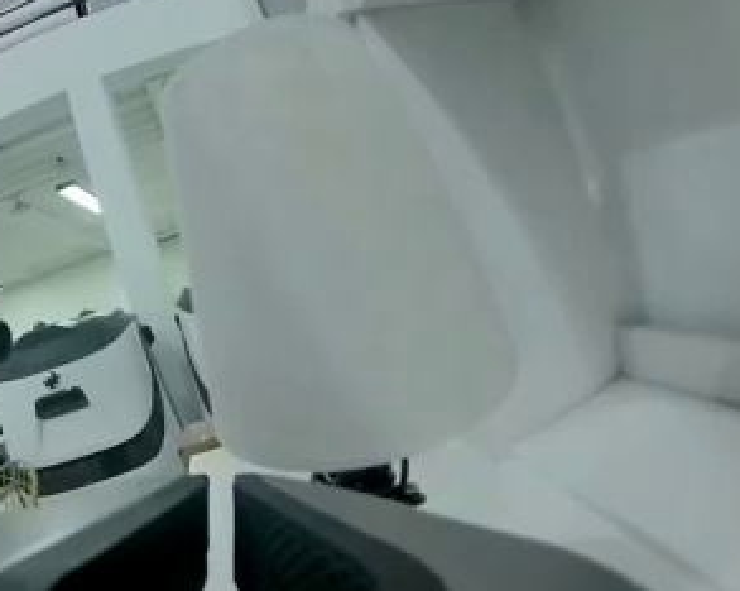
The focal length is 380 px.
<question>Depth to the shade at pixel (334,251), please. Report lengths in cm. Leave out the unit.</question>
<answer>13.5</answer>
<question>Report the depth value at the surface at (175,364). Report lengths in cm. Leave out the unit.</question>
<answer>156.2</answer>
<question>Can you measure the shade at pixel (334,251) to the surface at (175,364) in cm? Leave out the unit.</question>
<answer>169.4</answer>
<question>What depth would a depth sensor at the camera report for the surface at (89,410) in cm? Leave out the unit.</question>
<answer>88.5</answer>
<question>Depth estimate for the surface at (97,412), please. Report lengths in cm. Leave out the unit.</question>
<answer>89.8</answer>
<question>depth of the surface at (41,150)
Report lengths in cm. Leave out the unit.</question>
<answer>211.2</answer>
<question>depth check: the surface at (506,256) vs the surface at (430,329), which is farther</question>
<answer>surface at (506,256)</answer>
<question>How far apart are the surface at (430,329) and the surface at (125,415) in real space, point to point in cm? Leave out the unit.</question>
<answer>115.5</answer>
